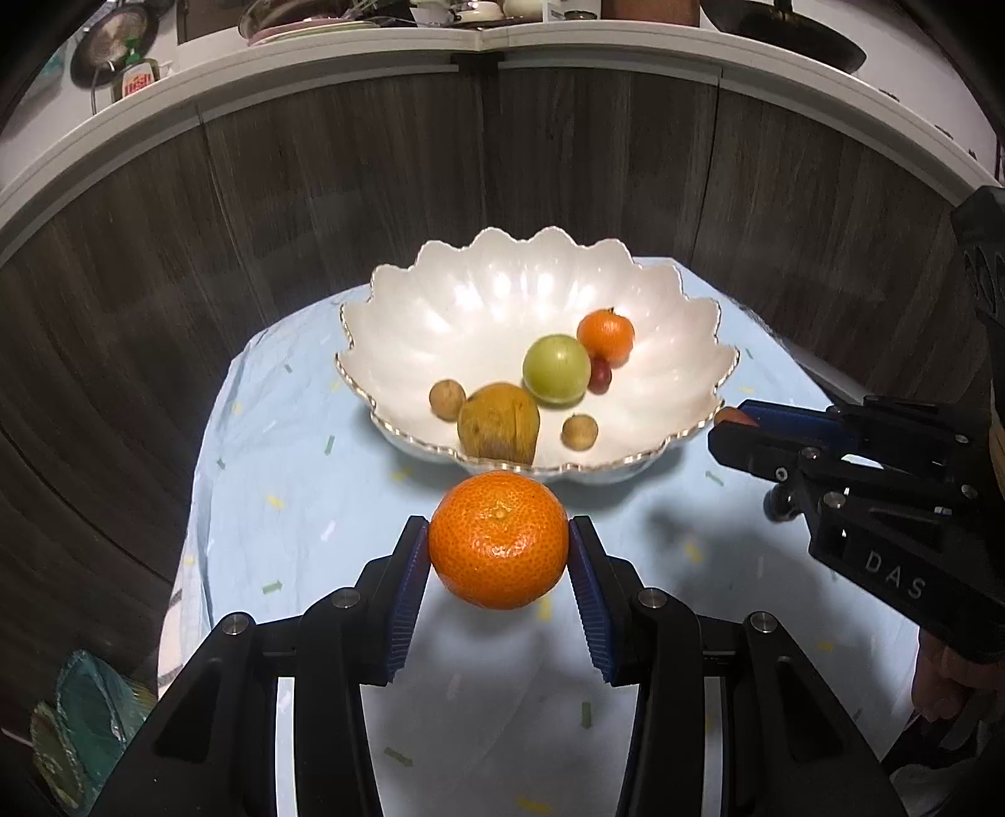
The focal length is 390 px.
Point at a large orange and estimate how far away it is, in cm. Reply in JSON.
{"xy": [500, 528], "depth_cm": 10.3}
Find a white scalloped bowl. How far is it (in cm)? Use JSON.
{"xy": [462, 316], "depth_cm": 33.9}
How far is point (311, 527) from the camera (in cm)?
21.8
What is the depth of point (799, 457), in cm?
9.5
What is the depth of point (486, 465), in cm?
17.0
